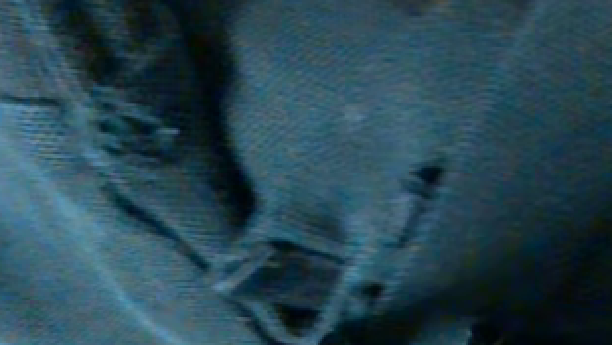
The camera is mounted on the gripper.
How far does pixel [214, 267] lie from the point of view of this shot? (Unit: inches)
It's about 3.7 inches away.
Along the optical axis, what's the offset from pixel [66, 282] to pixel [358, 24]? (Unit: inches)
Just about -1.3 inches.
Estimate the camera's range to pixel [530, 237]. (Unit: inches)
Its depth is about 3.1 inches.
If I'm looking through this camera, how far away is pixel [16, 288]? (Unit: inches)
About 4.9 inches from the camera.
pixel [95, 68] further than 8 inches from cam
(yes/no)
No.
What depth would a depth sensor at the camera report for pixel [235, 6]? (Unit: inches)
Somewhere near 3.6 inches.
